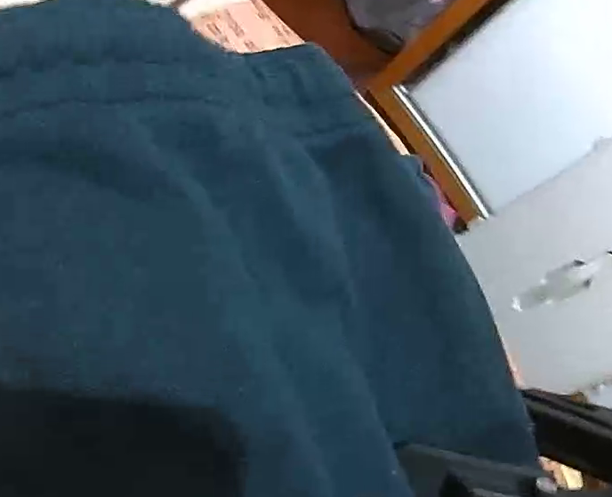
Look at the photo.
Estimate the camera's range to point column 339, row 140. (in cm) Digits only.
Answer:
17.1
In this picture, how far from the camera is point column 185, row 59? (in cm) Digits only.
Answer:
12.4
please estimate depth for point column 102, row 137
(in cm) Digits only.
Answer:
9.8
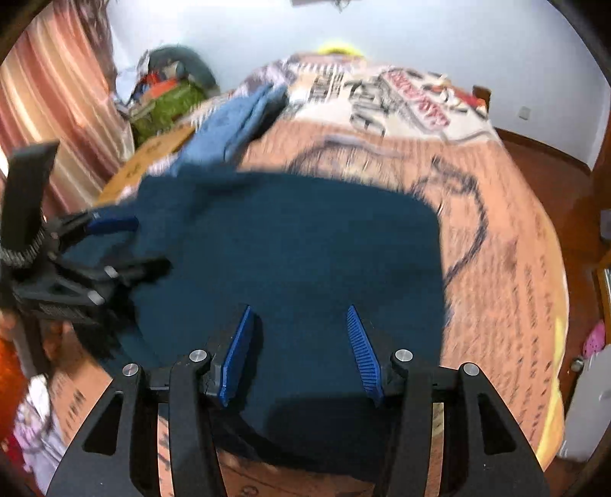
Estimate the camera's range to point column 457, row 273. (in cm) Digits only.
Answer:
16.3
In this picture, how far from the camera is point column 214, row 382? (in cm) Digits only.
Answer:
6.4
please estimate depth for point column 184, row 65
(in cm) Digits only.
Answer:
107.8
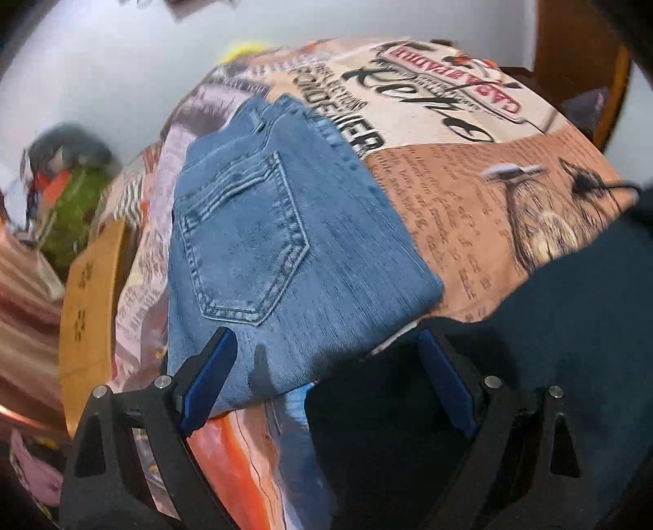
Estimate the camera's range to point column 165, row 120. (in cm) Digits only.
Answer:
94.4
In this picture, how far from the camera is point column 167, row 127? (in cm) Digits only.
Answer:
41.3
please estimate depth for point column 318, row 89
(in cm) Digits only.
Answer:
32.7
